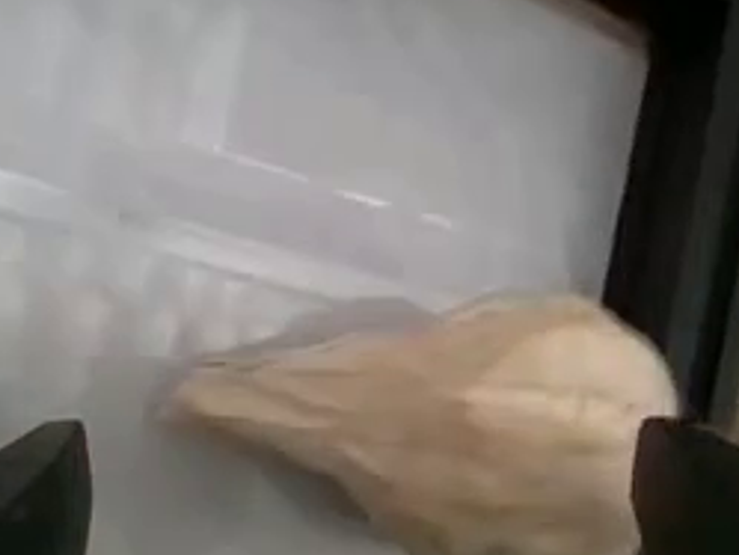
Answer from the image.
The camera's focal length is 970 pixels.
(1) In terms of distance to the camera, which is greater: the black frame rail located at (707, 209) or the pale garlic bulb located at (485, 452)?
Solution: black frame rail
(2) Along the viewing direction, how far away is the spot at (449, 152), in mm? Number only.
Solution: 160
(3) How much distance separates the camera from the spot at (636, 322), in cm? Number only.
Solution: 17.0
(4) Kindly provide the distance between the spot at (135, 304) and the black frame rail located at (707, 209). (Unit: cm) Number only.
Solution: 9.8
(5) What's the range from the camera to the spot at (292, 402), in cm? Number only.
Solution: 12.3
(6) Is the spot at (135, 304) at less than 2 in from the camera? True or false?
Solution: false
